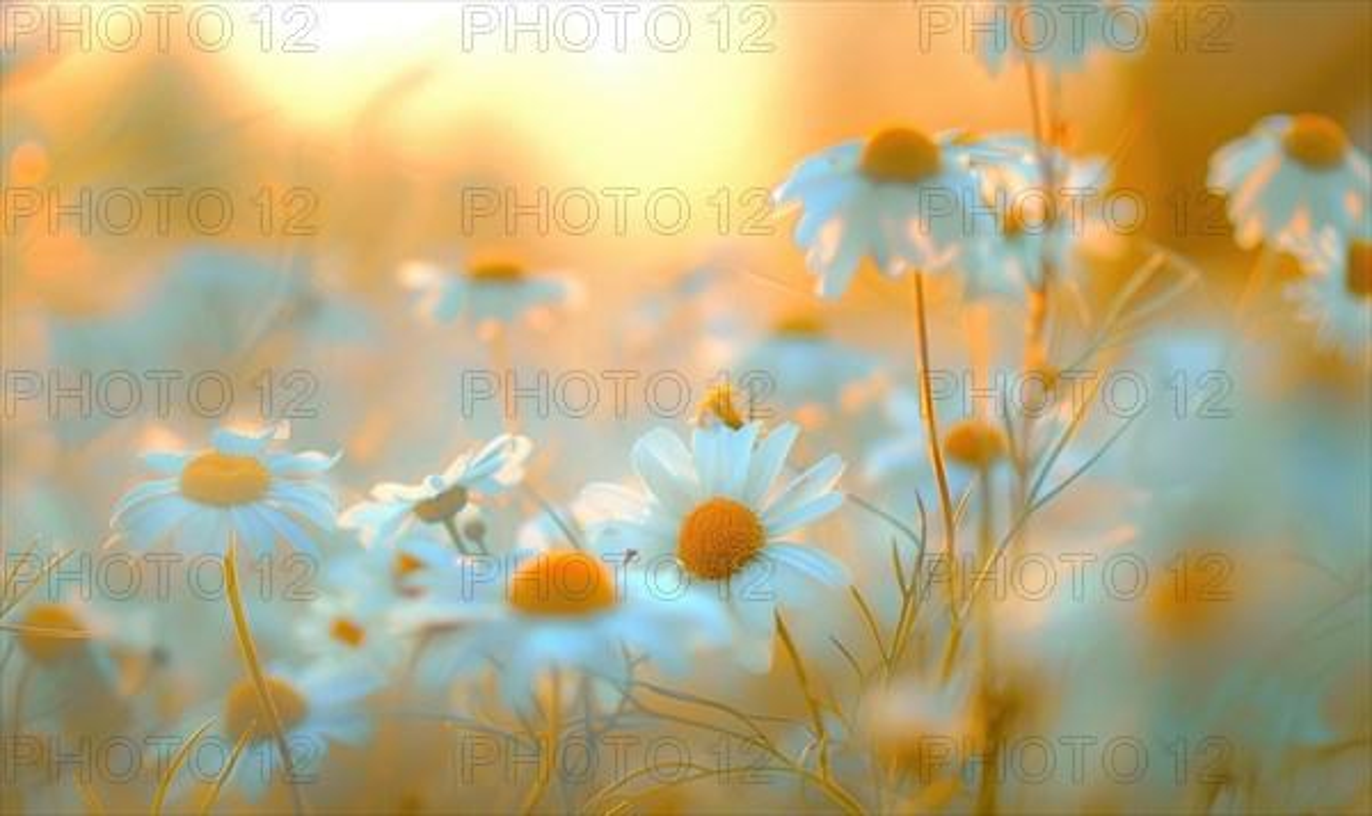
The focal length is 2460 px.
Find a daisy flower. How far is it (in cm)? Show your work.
Pixel: (554, 618)
Edges: (399, 611), (723, 632)
Apparent size = √((723 - 399)² + (632 - 611)²) = 325 px
Actual size ≈ 3.7 cm
Distance from the camera = focal length · actual size / apparent size = 2460 · 3.7 / 325 = 28.0 cm
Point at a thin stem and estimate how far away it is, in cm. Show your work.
Pixel: (934, 442)
Edges: (915, 273), (956, 620)
Apparent size = √((956 - 915)² + (620 - 273)²) = 349 px
Actual size ≈ 4.4 cm
Distance from the camera = focal length · actual size / apparent size = 2460 · 4.4 / 349 = 31.0 cm
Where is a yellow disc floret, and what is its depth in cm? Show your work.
Pixel: (563, 584)
Edges: (511, 586), (613, 584)
Apparent size = √((613 - 511)² + (586 - 584)²) = 102 px
Actual size ≈ 1.2 cm
Distance from the camera = focal length · actual size / apparent size = 2460 · 1.2 / 102 = 28.9 cm
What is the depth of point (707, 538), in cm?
31.6
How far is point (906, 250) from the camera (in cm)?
36.7
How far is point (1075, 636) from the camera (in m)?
0.372
